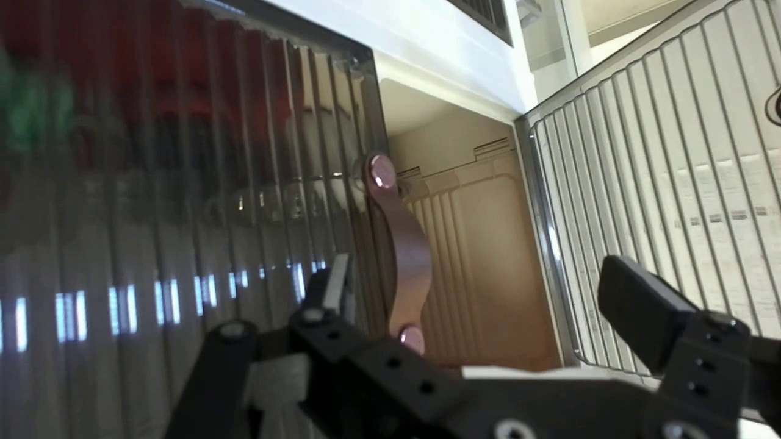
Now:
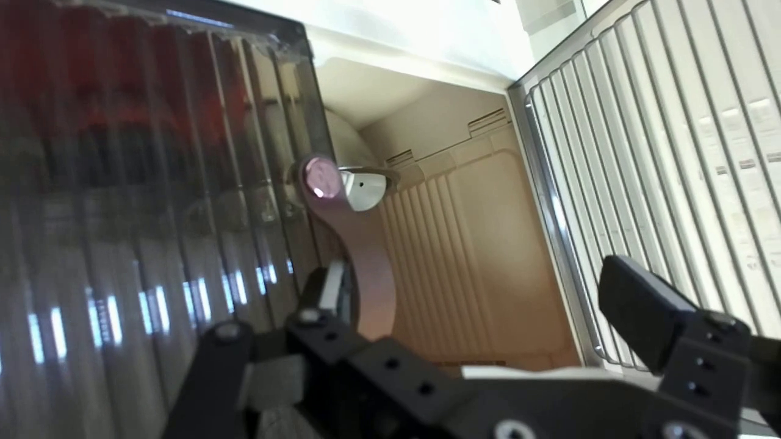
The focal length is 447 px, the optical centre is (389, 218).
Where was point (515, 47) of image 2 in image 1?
[524, 86]
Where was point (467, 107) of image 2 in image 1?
[475, 133]
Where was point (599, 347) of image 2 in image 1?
[578, 350]
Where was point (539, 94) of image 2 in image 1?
[542, 128]
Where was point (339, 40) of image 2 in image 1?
[393, 64]
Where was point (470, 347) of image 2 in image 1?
[459, 352]
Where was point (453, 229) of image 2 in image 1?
[452, 242]
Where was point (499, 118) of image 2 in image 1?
[503, 146]
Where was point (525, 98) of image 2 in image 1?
[529, 130]
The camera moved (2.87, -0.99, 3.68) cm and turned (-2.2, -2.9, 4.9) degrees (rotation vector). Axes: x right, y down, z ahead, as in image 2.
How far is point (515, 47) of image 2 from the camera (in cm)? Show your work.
Match in image 1: (524, 86)
Lens distortion: small
Without the rotation = (524, 86) rotated by (2.2, 2.9, -4.9) degrees = (538, 52)
Disparity in x = 538 − 515 = 23 px
Pixels from centre = 538 − 389 = 149 px
Depth = (focal length × move right − pixels from centre × move ahead) / disparity = (447 × 2.87 − 149 × 3.68) / 23 = (1282.89 − 548.32) / 23 = 734.57 / 23 = 31.9 cm
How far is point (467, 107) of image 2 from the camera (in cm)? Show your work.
Match in image 1: (475, 133)
Lens distortion: small
Without the rotation = (475, 133) rotated by (2.2, 2.9, -4.9) degrees = (491, 106)
Disparity in x = 491 − 467 = 24 px
Pixels from centre = 491 − 389 = 102 px
Depth = (focal length × move right − pixels from centre × move ahead) / disparity = (447 × 2.87 − 102 × 3.68) / 24 = (1282.89 − 375.36) / 24 = 907.53 / 24 = 37.8 cm
